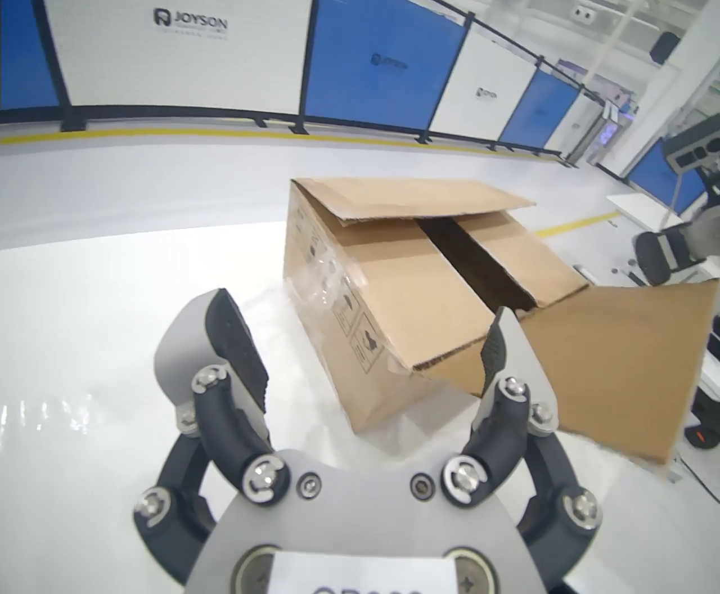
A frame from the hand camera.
From the viewpoint of this photo, the point at (197, 189) is 141 cm away.
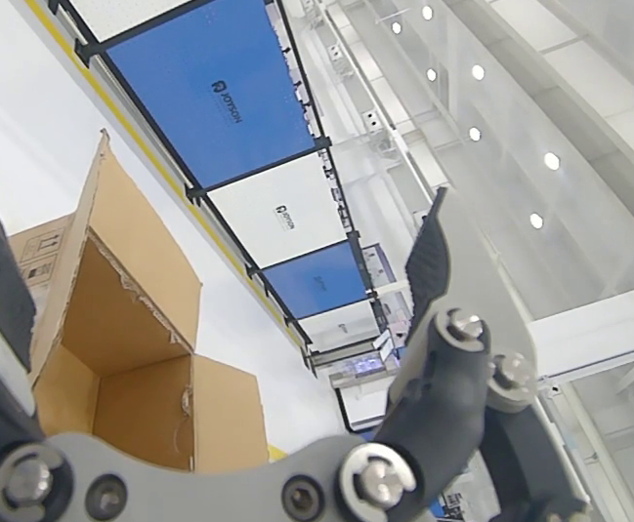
From the viewpoint of this photo, the point at (594, 79) is 541 cm away.
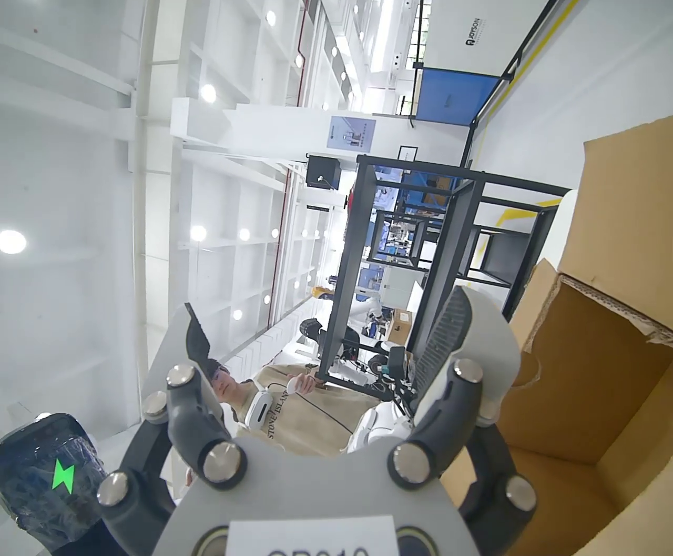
From the viewpoint of this photo, the point at (603, 149) is 18 cm away.
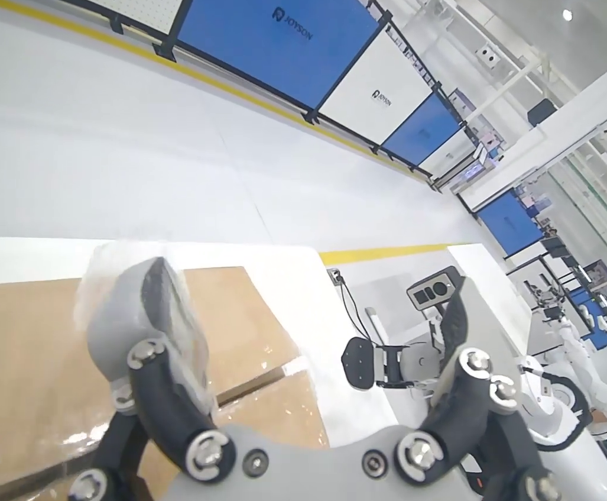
From the viewpoint of this photo, the point at (328, 103) is 297 cm away.
